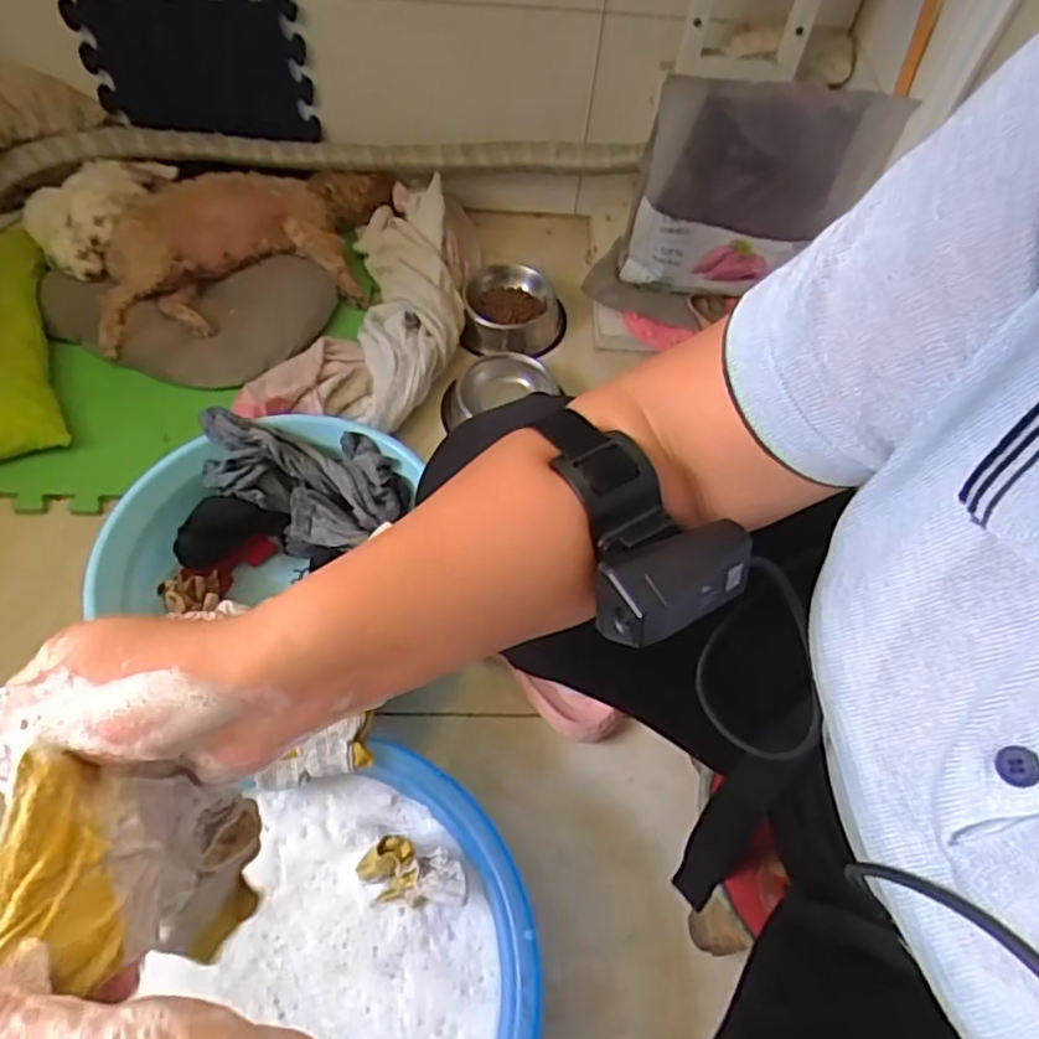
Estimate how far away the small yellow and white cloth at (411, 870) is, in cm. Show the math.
Opposite edges: (356, 868), (466, 878)
Real size ≈ 9.2 cm
Size in the image = sqrt((466 - 356)^2 + (878 - 868)^2) = 110 px
Focal length ≈ 720 px
Distance from the camera = focal length * real size / size in the image = 720 * 9.2 / 110 = 60.2 cm
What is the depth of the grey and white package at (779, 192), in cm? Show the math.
Opposite edges: (622, 278), (915, 103)
Real size ≈ 43.0 cm
Size in the image = sqrt((915 - 622)^2 + (278 - 103)^2) = 341 px
Distance from the camera = focal length * real size / size in the image = 720 * 43.0 / 341 = 90.8 cm
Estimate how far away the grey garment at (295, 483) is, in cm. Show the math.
Opposite edges: (203, 470), (411, 508)
Real size ≈ 22.9 cm
Size in the image = sqrt((411 - 203)^2 + (508 - 470)^2) = 211 px
Distance from the camera = focal length * real size / size in the image = 720 * 22.9 / 211 = 78.1 cm
